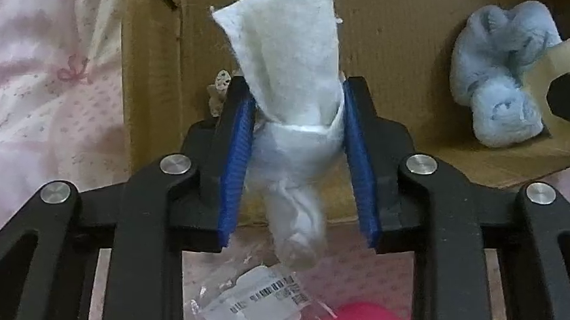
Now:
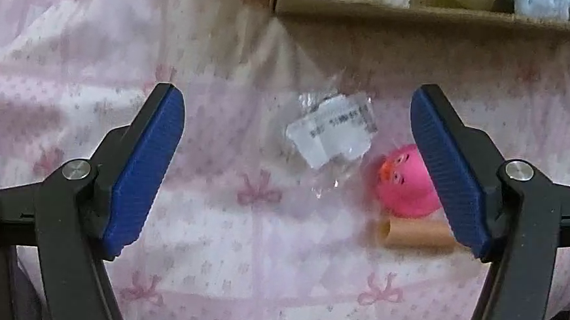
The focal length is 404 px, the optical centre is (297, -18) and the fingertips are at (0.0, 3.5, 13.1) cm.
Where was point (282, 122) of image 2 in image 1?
[199, 301]
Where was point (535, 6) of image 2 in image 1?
[501, 123]
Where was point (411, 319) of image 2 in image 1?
out of view
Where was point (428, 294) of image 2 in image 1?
out of view
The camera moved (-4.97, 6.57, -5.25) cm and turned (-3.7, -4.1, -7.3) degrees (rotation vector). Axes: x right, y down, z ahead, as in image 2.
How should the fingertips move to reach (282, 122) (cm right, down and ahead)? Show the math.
In image 1: (199, 301)
Lens distortion: too large to triangulate
Depth ≈ 22.7 cm
Right of the camera ≈ -0.9 cm
Down from the camera ≈ 8.3 cm
From the fingertips = (right, down, depth) − fingertips = (-0.9, 8.3, 22.7) − (0.0, 3.5, 13.1) = (-0.9, 4.8, 9.6) cm
Between the fingers? no
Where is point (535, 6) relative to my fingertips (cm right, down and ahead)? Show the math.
In image 1: (501, 123)
Lens distortion: too large to triangulate
Depth ≈ 24.3 cm
Right of the camera ≈ 16.4 cm
Down from the camera ≈ 1.7 cm
From the fingertips = (right, down, depth) − fingertips = (16.4, 1.7, 24.3) − (0.0, 3.5, 13.1) = (16.4, -1.8, 11.2) cm
Between the fingers? no
